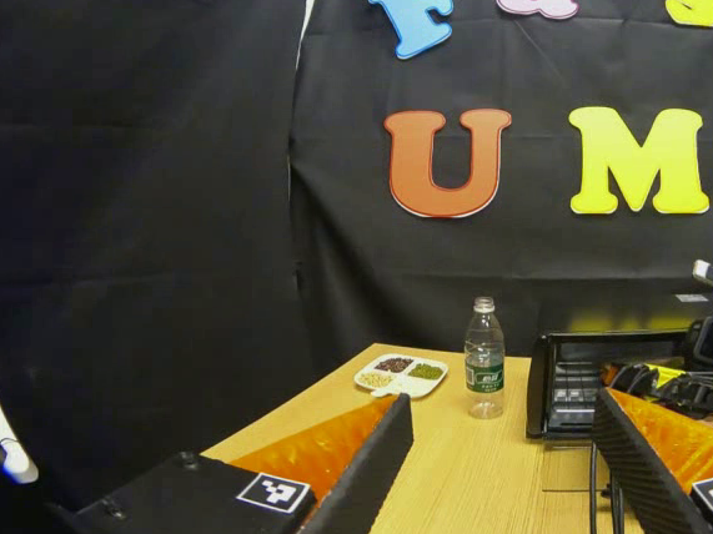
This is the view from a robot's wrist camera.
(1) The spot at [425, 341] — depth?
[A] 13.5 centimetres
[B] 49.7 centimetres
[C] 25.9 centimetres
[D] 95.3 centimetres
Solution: [D]
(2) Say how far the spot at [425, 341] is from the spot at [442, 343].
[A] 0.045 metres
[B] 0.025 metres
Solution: [A]
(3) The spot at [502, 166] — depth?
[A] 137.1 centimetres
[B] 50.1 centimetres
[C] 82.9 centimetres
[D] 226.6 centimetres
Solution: [C]
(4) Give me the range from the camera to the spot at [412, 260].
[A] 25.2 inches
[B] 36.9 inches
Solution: [B]
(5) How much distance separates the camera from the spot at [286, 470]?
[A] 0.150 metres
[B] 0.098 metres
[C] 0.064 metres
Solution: [B]
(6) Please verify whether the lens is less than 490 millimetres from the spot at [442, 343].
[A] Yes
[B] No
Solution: [B]
